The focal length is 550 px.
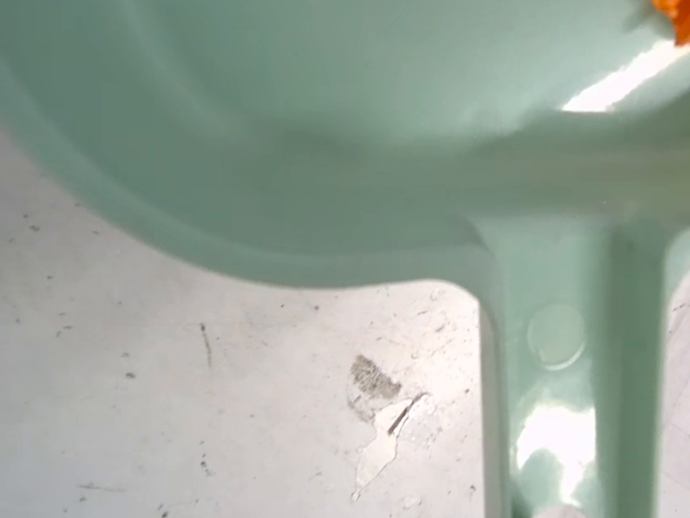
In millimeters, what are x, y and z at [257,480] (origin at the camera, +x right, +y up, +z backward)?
(-25, -68, -200)

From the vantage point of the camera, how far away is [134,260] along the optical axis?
0.588 feet

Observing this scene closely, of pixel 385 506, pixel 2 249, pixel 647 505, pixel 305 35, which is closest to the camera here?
pixel 647 505

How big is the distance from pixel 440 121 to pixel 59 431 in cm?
15.3

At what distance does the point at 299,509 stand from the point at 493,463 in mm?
136

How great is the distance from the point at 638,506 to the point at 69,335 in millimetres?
161

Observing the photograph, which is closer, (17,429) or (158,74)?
(158,74)

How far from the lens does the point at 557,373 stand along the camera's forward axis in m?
0.081

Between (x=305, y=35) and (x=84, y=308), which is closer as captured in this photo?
(x=305, y=35)

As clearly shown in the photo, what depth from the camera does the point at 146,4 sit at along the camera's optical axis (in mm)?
98

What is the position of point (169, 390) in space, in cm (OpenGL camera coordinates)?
(-4.9, -3.7, -19.1)

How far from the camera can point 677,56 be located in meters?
0.093

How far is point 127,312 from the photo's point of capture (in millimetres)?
184

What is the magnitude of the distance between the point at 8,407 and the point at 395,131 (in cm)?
14.9

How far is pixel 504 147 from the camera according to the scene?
0.329 ft

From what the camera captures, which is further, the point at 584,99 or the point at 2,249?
the point at 2,249

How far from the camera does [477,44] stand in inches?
3.83

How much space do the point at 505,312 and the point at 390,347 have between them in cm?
10.8

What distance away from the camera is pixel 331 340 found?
0.606 feet

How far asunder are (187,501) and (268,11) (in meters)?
0.156

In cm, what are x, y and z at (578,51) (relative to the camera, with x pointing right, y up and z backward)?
(4.3, 3.7, -9.5)

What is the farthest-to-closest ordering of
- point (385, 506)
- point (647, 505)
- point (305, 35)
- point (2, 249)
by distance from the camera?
point (385, 506) → point (2, 249) → point (305, 35) → point (647, 505)

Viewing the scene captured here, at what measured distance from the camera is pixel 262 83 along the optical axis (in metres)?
0.101
